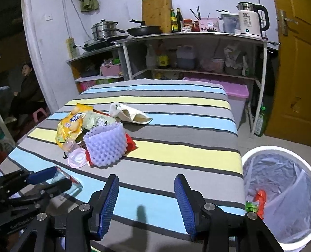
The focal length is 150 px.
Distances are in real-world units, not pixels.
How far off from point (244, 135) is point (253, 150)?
88.5 centimetres

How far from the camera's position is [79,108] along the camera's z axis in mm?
359

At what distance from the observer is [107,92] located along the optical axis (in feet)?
1.784

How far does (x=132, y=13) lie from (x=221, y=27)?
916 mm

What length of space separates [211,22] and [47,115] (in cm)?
232.1

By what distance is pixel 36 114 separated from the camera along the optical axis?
5.594ft

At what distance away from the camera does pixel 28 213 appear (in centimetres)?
8.8

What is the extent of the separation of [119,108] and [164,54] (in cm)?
116.5

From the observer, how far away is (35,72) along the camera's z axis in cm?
111.6

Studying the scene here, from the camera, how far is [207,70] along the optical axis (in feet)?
3.737

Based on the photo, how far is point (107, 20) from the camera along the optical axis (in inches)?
53.94

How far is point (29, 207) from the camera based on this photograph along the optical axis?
0.320 feet

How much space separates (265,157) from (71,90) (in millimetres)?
1715

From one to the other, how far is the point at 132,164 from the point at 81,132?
0.506 ft

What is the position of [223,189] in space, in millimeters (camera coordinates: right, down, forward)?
(92, 82, 172)

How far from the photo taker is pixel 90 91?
607 millimetres

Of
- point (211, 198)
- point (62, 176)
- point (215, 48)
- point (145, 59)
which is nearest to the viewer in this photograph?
point (211, 198)

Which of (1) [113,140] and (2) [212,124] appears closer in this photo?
(1) [113,140]

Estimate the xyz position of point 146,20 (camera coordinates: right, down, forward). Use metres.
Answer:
(-0.067, -1.031, 1.186)

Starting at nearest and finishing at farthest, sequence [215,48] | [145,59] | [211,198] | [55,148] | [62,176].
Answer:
[211,198]
[62,176]
[55,148]
[215,48]
[145,59]

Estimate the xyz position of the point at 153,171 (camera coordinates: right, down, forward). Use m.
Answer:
(-0.003, 0.067, 0.215)

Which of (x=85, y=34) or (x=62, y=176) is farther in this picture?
(x=85, y=34)

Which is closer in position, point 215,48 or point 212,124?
point 212,124
